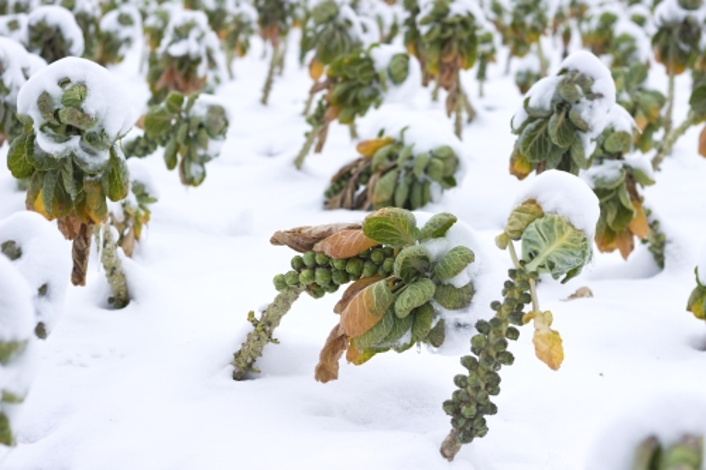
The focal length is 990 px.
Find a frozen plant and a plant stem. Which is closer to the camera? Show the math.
Frozen plant: pixel (542, 250), depth ≈ 174.2 cm
Plant stem: pixel (261, 333), depth ≈ 210.8 cm
Comparison: 174.2 < 210.8
Answer: frozen plant
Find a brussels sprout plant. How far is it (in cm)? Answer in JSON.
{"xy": [372, 290], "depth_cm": 183.2}
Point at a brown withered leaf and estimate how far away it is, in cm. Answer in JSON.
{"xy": [308, 235], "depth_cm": 195.0}
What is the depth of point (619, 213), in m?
2.797
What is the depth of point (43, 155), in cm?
209.5
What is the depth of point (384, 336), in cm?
183.1
